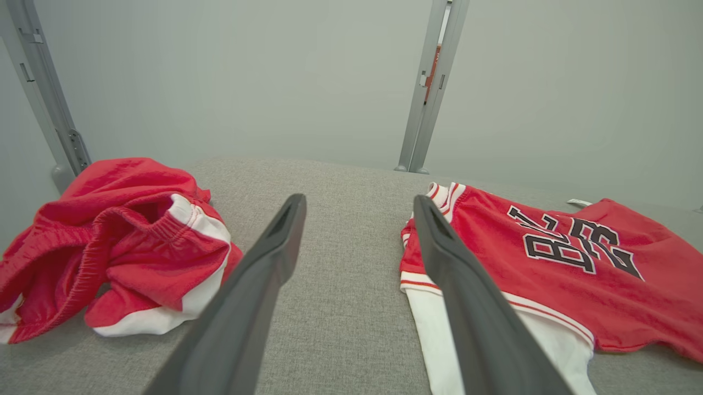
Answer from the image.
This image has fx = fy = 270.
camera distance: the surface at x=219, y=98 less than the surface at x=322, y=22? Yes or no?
no

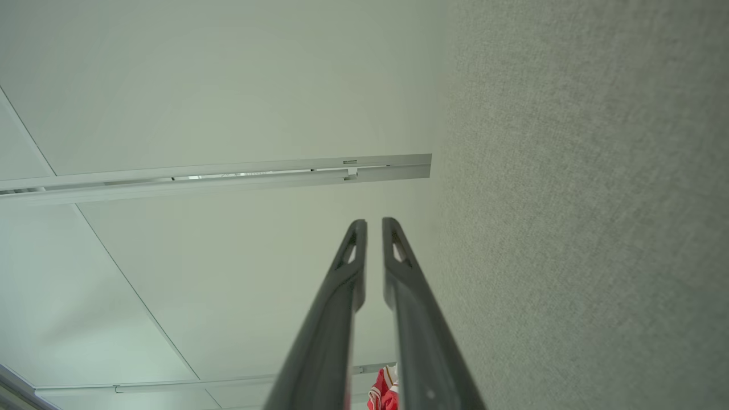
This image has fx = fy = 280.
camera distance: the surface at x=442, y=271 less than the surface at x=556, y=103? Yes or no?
no

